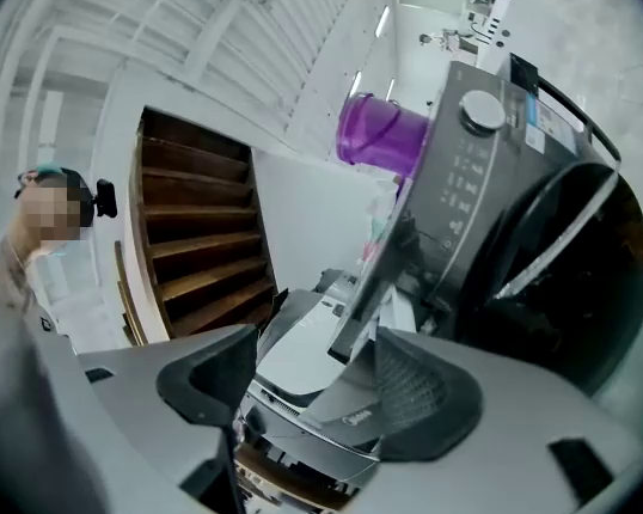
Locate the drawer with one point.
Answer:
(346, 399)

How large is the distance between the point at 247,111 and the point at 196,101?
1.884 ft

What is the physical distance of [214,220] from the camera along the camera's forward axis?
138.5 cm

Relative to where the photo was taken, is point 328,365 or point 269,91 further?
point 269,91

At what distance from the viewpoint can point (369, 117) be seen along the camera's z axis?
27.9cm

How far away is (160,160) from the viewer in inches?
36.66

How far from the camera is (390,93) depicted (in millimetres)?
3650

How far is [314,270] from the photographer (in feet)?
5.919

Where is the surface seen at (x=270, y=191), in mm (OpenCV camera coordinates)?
(-548, -697, 1819)

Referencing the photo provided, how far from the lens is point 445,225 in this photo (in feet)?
0.711

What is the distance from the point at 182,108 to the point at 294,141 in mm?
1725

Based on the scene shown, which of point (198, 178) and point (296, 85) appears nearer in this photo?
point (198, 178)

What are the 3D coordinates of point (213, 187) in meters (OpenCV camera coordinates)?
(-0.948, -0.599, 1.360)

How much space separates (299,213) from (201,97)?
133.2cm

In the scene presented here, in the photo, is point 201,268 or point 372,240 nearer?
point 372,240

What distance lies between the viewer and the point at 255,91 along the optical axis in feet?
4.660

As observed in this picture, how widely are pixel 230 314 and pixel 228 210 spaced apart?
926 millimetres

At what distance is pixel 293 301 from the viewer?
0.732m
